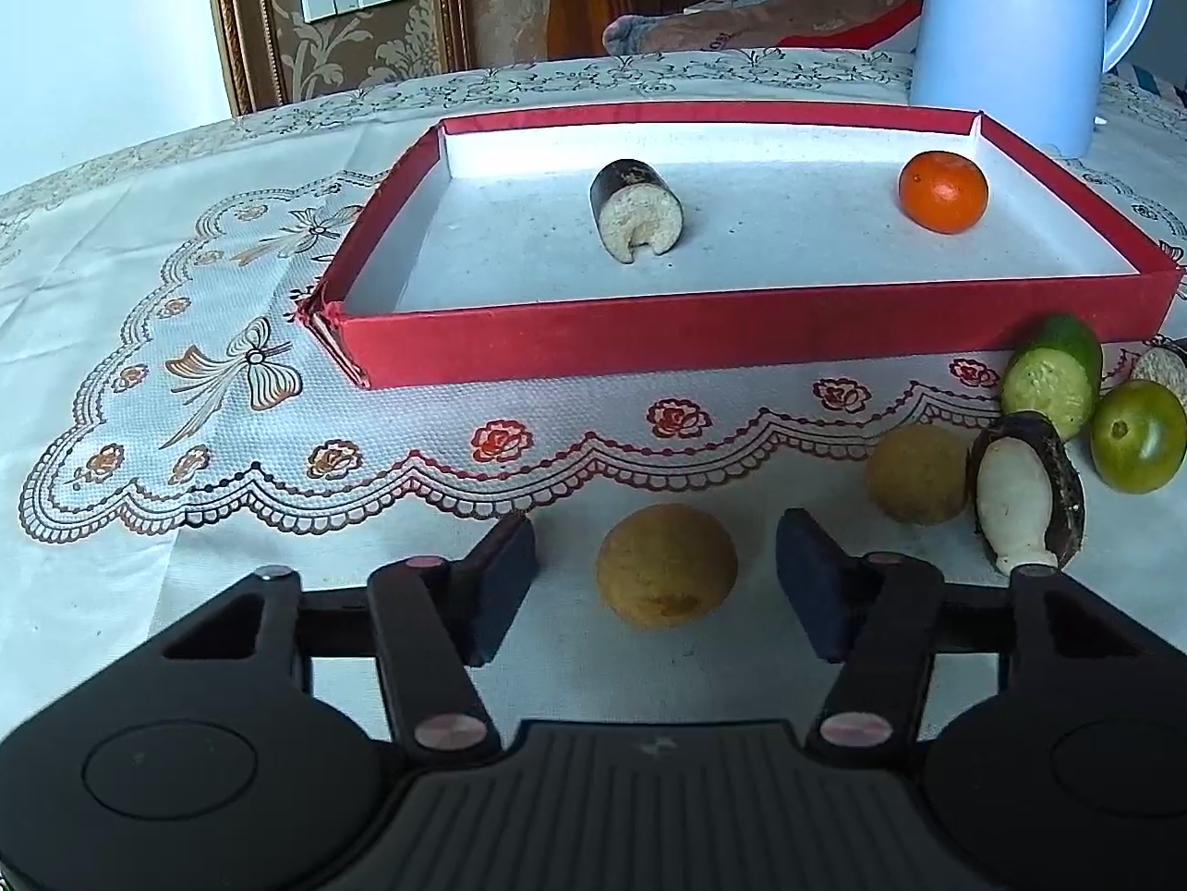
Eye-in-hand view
Up or down in the image: which way must the red tray at (756,340) move to reach the round tan fruit at (668,567)?
A) down
B) up
A)
Is the round tan fruit at (668,567) under 70 millimetres wide?
A) Yes
B) No
A)
When the red tray at (756,340) is the comparison point, does the round tan fruit at (668,567) sit closer to the camera or farther from it?
A) farther
B) closer
B)
